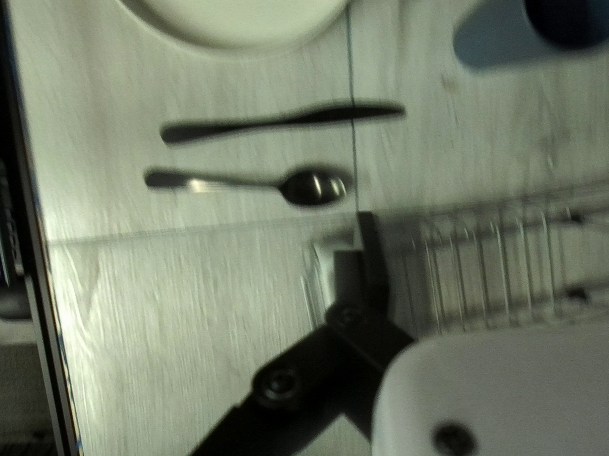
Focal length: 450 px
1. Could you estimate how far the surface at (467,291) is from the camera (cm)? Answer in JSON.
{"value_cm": 49.6}
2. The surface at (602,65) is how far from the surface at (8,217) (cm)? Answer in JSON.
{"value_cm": 61.5}
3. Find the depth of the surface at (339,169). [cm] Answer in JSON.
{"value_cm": 46.2}
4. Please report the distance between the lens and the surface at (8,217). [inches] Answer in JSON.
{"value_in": 17.2}
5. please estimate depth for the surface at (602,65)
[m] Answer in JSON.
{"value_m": 0.468}
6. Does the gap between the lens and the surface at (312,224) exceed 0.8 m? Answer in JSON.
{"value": false}
